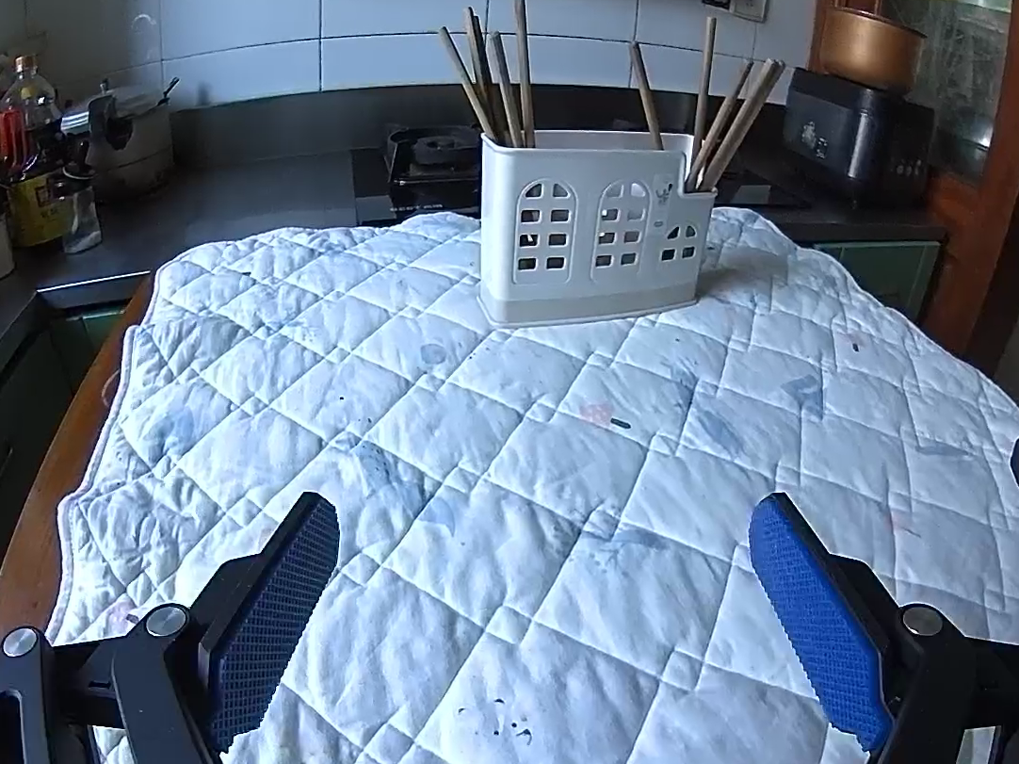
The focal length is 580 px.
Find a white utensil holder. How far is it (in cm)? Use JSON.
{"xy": [591, 228], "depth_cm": 43.5}
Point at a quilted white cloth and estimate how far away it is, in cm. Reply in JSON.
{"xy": [544, 725], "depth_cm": 19.3}
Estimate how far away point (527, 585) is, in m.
0.255
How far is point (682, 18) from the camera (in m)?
1.141
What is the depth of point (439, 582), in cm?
25.3
